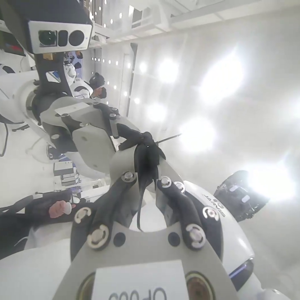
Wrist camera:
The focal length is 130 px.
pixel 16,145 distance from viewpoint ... 2.274 m.
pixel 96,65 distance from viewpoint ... 6.603 m.
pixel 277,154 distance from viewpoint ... 2.893 m.
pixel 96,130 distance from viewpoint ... 0.133 m.
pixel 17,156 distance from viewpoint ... 2.271 m.
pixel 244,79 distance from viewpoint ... 3.190 m.
